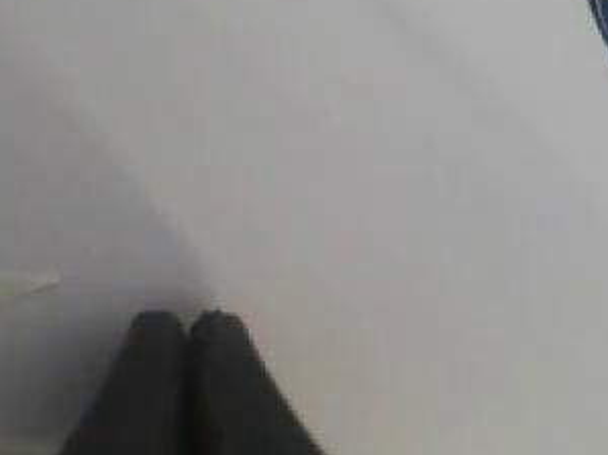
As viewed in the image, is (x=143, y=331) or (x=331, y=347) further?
(x=331, y=347)

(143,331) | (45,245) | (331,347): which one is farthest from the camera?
(331,347)

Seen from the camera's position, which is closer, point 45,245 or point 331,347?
point 45,245

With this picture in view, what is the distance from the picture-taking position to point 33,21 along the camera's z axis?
125 millimetres

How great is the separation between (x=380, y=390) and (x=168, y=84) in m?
0.057

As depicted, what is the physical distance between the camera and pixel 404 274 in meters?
0.158

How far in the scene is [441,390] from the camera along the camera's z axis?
0.163 m

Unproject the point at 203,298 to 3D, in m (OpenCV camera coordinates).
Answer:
(-0.014, 0.010, 0.140)

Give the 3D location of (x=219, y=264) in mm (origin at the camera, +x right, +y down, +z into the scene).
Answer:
(-12, 5, 141)

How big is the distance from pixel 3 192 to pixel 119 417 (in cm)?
4.5

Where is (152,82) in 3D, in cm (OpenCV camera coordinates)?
(-2.0, -2.0, 13.4)

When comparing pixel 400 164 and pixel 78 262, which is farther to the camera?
pixel 400 164

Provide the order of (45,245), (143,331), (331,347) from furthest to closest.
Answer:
(331,347) > (45,245) > (143,331)

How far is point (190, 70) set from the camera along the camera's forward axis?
13.7 centimetres

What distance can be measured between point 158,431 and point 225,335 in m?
0.023

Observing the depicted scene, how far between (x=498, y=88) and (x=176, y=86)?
5.7 centimetres

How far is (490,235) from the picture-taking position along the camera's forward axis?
0.546 ft

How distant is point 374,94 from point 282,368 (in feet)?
0.140

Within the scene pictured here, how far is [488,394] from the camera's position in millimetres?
168

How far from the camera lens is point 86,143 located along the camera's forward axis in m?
0.130

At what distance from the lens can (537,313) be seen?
17.3 centimetres

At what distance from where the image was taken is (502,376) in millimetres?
169

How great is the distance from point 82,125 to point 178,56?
17 millimetres
